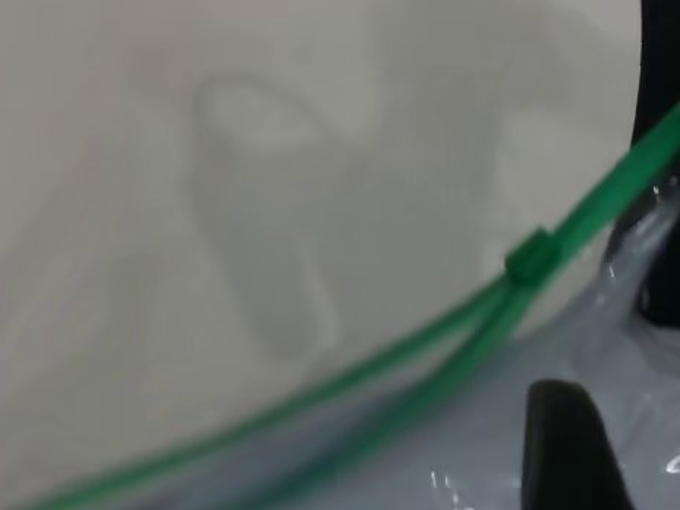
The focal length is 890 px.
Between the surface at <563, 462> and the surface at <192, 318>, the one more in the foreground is the surface at <563, 462>.
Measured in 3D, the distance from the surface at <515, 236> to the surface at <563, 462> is 28.4 cm.
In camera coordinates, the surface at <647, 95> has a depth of 18.7 cm.
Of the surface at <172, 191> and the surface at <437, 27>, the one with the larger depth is the surface at <437, 27>.
